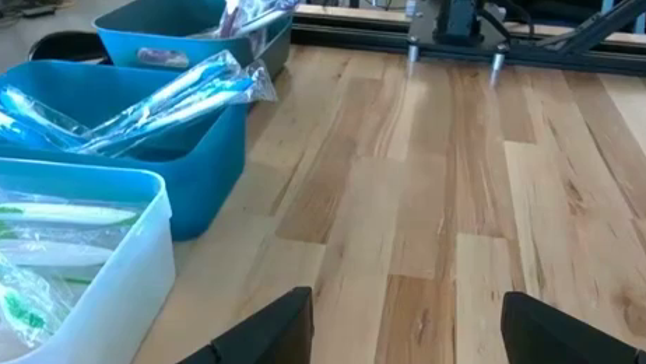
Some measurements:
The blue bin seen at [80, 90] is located 38.0 cm from the end effector's fingertips.
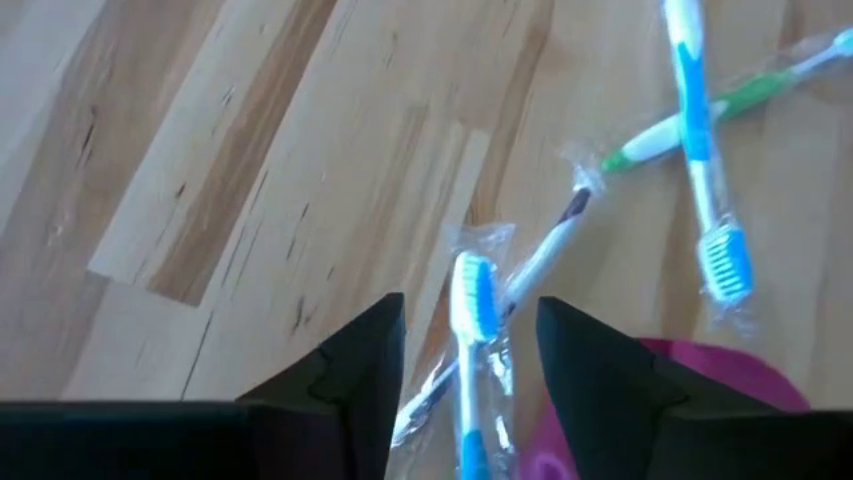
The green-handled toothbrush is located 15.8 cm from the end effector's fingertips.
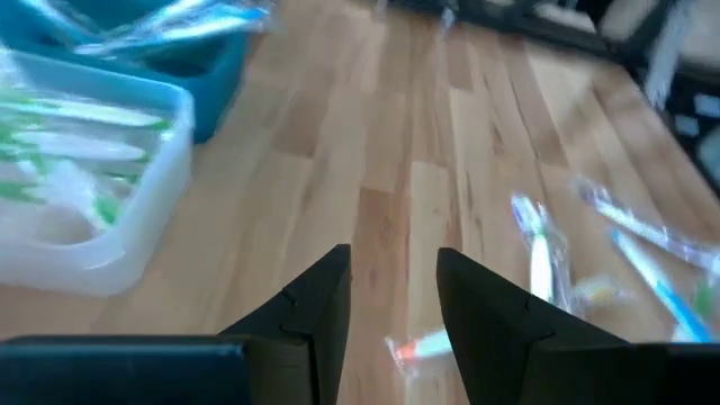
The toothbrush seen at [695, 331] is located 30.0 cm from the end effector's fingertips.
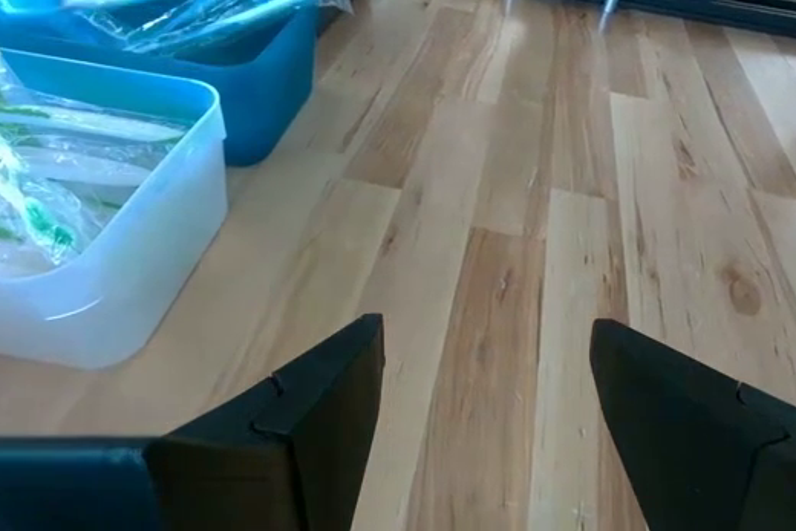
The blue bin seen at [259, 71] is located 21.5 cm from the end effector's fingertips.
